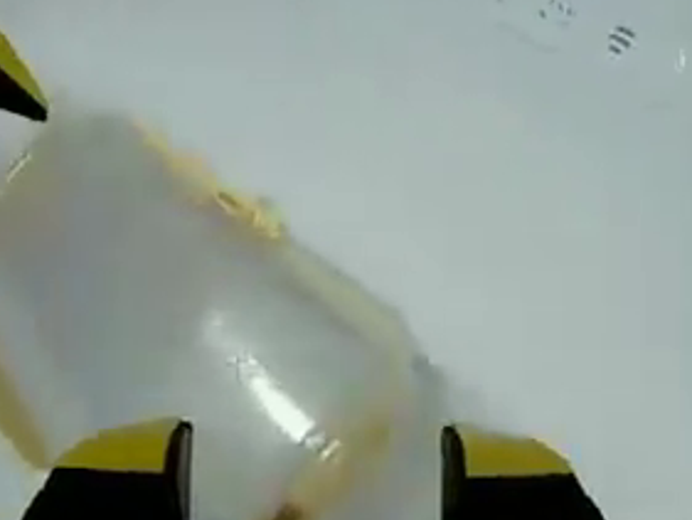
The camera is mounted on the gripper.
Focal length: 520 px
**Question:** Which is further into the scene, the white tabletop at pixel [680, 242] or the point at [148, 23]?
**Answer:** The point at [148, 23], I'd say.

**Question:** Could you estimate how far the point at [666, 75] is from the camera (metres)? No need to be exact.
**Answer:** The depth is 0.24m.

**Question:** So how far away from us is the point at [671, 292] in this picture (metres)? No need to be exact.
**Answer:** Approximately 0.20m.

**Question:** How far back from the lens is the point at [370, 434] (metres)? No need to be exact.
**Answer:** Looks like 0.20m.

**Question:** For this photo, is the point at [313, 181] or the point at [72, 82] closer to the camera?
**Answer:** Closer: the point at [313, 181]

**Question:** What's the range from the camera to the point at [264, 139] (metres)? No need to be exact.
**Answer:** I'd estimate 0.27m.

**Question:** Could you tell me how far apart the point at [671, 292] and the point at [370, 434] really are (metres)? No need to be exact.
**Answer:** About 0.14m.

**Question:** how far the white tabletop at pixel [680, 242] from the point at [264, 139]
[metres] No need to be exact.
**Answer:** Straight line: 0.22m.

